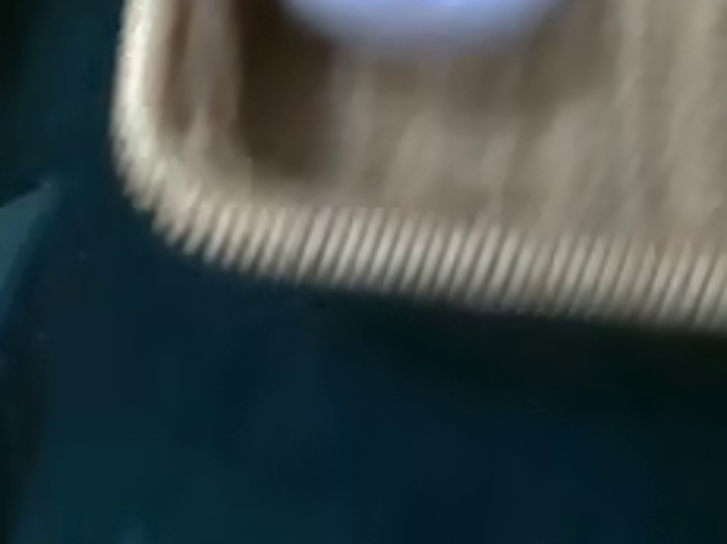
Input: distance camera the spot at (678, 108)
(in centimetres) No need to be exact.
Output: approximately 24 cm
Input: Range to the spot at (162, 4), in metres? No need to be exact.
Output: approximately 0.18 m
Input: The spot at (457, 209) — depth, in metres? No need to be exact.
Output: approximately 0.24 m
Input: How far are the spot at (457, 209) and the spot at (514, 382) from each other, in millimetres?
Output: approximately 43 mm
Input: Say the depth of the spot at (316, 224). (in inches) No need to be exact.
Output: approximately 7 in
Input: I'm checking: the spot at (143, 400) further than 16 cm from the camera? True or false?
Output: true
